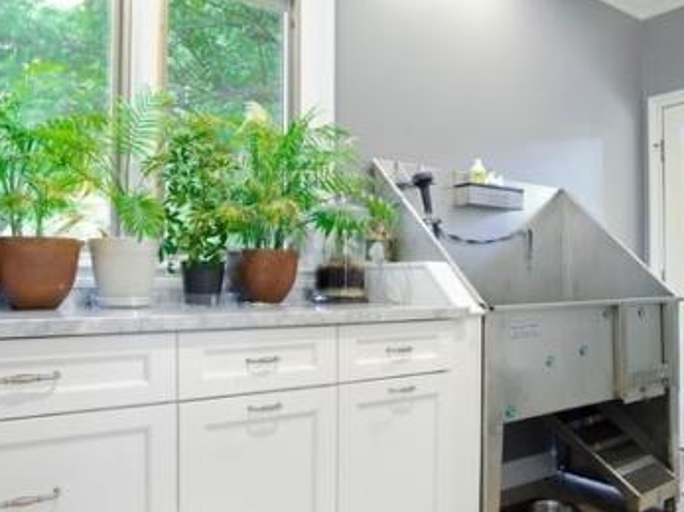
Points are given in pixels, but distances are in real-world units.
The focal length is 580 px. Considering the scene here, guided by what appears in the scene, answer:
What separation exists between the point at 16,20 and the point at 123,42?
30cm

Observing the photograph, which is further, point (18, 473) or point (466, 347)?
point (466, 347)

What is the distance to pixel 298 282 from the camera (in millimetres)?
2127

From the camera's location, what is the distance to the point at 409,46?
252 centimetres

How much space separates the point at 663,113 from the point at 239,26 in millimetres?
2582

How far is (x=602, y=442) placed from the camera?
97.1 inches

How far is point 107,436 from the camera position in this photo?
1.18 m

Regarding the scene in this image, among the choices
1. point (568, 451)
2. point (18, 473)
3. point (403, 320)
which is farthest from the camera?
point (568, 451)

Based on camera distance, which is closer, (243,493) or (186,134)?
(243,493)

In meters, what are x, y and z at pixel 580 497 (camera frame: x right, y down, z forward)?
(1.06, 1.08, 2.54)

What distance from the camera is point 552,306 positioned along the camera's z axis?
6.41 feet

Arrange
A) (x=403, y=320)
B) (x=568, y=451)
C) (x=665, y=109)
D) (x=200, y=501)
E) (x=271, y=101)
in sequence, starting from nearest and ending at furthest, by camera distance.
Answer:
(x=200, y=501), (x=403, y=320), (x=271, y=101), (x=568, y=451), (x=665, y=109)

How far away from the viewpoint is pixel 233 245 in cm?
190

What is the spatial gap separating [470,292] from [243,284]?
71cm

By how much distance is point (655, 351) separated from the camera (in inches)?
93.5

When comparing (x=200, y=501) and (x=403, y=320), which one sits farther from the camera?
(x=403, y=320)

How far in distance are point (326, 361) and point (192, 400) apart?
0.37m

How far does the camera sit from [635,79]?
3.54 meters

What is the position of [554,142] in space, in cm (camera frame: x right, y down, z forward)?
(111, -59, 307)

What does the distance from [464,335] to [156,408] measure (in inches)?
37.5

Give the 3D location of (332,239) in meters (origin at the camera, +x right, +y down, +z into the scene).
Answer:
(-0.04, -0.06, 2.16)

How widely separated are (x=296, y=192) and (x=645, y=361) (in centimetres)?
156

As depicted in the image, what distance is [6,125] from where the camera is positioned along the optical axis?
1501mm
